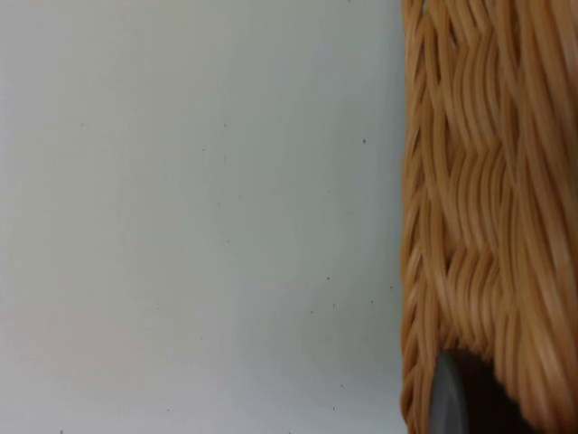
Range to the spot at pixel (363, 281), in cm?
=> Approximately 25.3 centimetres.
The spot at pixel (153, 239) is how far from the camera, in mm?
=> Roughly 204 millimetres from the viewpoint.
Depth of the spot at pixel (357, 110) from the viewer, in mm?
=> The depth is 250 millimetres.
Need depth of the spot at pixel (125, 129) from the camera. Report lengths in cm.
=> I'd say 20.0 centimetres.
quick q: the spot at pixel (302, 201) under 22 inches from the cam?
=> Yep
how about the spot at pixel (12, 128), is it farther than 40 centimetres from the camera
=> Nope
